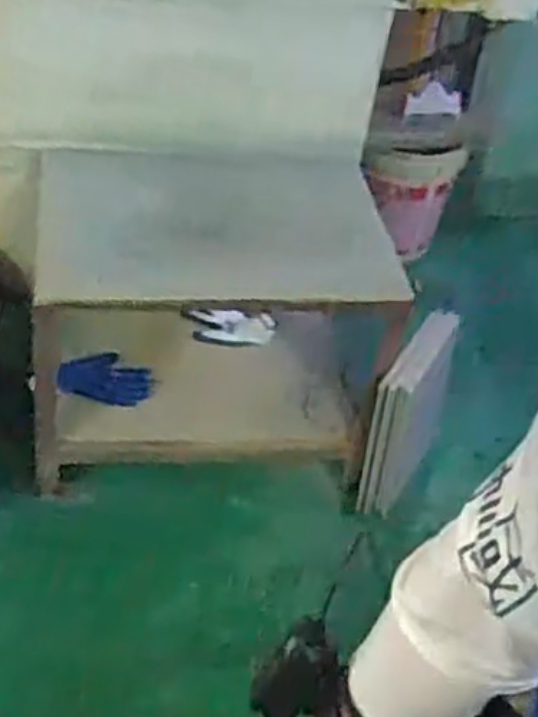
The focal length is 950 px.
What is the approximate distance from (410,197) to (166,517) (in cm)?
86.2

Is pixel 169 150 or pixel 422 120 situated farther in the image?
pixel 422 120

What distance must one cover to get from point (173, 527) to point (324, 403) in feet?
1.233

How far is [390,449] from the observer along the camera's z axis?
186.9 cm

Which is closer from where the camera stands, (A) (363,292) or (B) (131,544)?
(B) (131,544)

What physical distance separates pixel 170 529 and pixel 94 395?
297mm

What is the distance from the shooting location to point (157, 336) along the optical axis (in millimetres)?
1828

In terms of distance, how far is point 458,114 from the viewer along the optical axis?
2226 mm

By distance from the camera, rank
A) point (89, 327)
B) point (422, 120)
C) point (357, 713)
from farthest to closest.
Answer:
1. point (422, 120)
2. point (89, 327)
3. point (357, 713)

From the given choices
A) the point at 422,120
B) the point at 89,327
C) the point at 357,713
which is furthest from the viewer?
the point at 422,120

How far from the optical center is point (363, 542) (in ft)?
6.054

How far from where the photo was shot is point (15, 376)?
1.773m

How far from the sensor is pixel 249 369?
1853 millimetres

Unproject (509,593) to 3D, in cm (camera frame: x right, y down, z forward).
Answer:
(10.5, 10.3, 42.6)

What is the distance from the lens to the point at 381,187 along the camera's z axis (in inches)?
79.17

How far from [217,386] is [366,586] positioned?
1.553 ft

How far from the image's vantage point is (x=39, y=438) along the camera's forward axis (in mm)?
1756

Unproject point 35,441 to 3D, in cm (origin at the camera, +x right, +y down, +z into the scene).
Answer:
(-43.5, 15.4, 175.8)

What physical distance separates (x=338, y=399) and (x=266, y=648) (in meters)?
0.492

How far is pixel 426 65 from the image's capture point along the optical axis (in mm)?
1952

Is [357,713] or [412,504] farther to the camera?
[412,504]

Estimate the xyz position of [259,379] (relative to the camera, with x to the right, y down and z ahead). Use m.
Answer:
(-0.018, 0.040, 1.839)

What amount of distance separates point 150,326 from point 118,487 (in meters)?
0.315
